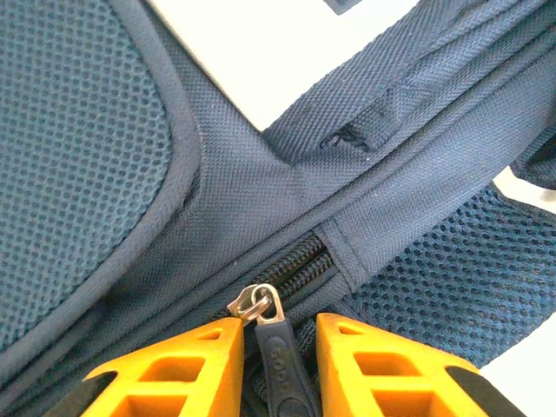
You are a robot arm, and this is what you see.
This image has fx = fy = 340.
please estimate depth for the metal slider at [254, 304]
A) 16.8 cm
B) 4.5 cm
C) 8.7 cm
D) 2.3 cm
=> C)
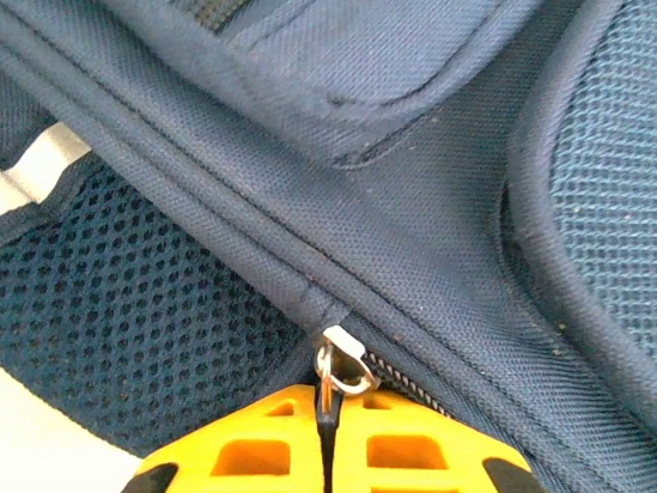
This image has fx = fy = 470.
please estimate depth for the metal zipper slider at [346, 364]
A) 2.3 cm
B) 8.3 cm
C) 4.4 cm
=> B)
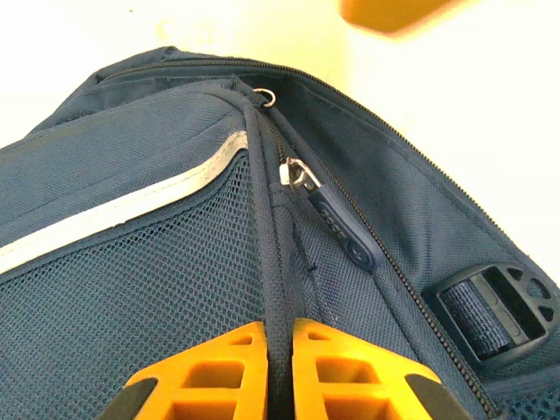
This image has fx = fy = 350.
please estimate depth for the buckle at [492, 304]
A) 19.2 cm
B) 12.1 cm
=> B)
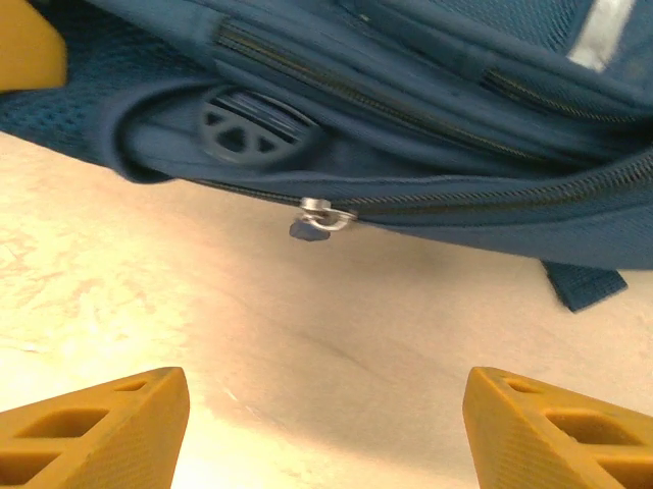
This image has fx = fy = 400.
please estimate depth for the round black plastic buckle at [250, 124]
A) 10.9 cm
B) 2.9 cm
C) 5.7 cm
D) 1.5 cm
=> A)
